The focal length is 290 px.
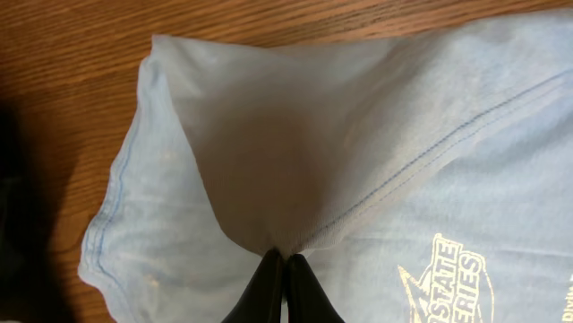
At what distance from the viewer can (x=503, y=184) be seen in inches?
7.04

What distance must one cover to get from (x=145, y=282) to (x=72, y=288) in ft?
0.207

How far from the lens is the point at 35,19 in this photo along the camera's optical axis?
0.602 ft

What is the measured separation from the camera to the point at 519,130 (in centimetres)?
17.1

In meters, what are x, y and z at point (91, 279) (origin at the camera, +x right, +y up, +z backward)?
(-0.151, -0.090, -0.221)

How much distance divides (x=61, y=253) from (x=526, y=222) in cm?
32.8

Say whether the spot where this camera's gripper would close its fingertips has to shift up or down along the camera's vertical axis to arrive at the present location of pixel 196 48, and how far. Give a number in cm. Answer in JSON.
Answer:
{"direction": "up", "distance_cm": 10.3}

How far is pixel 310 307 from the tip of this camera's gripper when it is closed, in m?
0.036

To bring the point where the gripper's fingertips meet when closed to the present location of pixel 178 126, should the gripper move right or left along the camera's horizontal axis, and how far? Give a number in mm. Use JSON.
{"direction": "left", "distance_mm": 70}

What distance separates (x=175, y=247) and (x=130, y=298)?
0.061m

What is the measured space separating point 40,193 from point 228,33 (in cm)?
18.0

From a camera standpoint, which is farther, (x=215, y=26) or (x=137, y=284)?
(x=137, y=284)

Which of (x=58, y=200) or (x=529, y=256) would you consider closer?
(x=529, y=256)

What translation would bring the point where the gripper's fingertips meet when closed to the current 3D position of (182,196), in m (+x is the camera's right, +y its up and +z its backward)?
(-0.072, 0.010, -0.105)

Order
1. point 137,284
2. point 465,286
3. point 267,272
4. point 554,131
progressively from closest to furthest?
point 267,272
point 554,131
point 465,286
point 137,284

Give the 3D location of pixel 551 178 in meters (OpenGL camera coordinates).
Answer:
(0.161, -0.010, -0.175)

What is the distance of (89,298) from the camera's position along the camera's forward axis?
227 millimetres

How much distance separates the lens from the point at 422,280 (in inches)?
7.77

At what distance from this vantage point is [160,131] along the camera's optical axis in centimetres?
19.2

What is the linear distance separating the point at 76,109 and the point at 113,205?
7.0 cm

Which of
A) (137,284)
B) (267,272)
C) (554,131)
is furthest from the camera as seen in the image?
(137,284)

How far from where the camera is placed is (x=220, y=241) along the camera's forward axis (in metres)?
0.205

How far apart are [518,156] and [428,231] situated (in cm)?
7.0

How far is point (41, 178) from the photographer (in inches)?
8.19

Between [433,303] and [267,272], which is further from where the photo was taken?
[433,303]

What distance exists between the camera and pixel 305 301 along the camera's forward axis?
6.2 centimetres

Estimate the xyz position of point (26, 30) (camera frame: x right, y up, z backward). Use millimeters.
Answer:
(-168, 85, -186)
